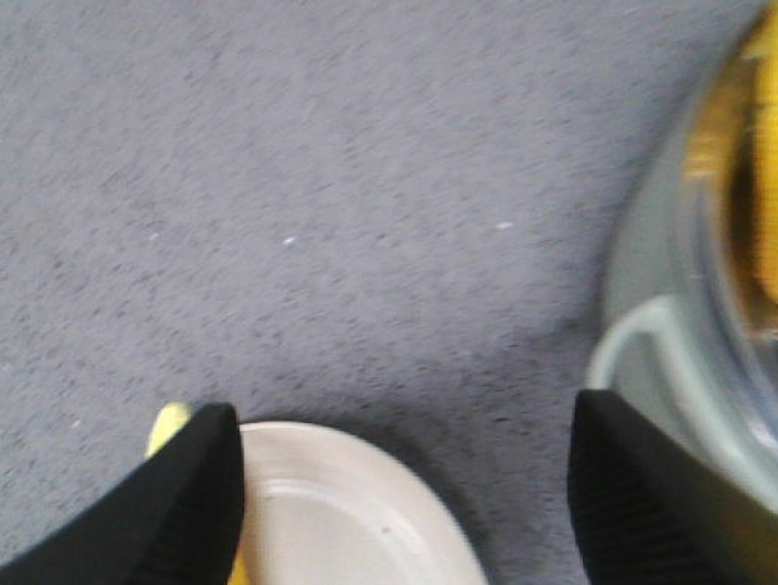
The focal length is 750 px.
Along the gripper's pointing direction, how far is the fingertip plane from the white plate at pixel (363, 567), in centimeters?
14.9 cm.

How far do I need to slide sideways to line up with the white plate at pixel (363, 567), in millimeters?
16 mm to the left.

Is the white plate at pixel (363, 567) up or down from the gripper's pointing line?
Down.

